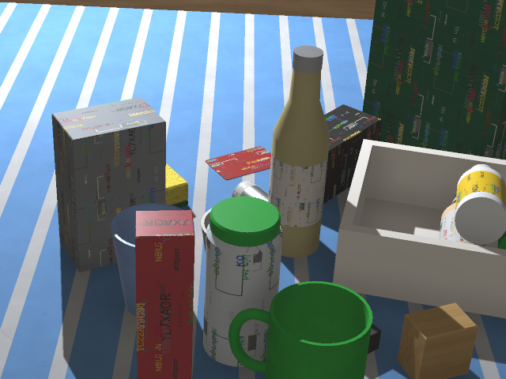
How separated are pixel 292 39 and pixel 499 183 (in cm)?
64.9

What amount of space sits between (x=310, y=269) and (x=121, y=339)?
22.7 centimetres

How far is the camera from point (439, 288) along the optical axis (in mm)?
1002

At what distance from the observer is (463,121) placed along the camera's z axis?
117.1cm

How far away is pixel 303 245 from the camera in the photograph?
107.1cm

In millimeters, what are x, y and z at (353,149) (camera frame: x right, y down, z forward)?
(120, -48, 1181)

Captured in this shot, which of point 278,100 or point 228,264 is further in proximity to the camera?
point 278,100

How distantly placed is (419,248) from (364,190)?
15.9cm

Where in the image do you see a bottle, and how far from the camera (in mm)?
(300, 157), 1011 mm

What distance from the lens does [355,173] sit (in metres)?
1.091

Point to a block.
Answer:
[437,343]

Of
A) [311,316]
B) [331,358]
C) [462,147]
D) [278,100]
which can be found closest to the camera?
[331,358]

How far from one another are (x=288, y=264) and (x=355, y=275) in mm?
82

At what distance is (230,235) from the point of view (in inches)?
33.16

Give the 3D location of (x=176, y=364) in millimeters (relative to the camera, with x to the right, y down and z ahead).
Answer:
(-65, 149, 838)

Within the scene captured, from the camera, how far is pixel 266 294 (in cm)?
87.9

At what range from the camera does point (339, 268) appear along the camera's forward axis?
1017 mm

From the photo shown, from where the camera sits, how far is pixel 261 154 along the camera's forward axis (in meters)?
1.269

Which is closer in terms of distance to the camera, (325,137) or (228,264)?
(228,264)
